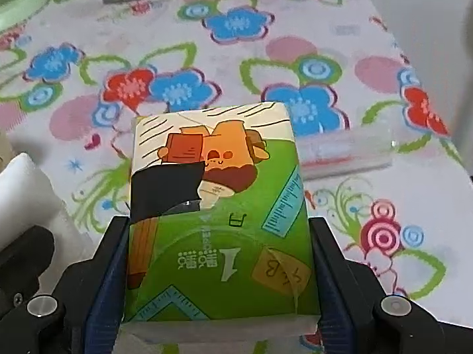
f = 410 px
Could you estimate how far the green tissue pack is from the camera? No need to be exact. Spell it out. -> One hundred six millimetres
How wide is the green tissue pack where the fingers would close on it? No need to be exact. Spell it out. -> Forty-eight millimetres
